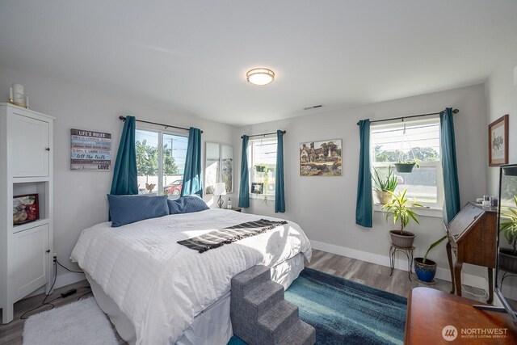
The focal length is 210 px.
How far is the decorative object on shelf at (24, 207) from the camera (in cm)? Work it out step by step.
Edges: (25, 194), (25, 223)
Physical span ≈ 31.6 cm
Span in the image = 223 - 194 = 29 px
Depth = focal length × physical span / span in the image = 210 × 31.6 / 29 = 228.8 cm
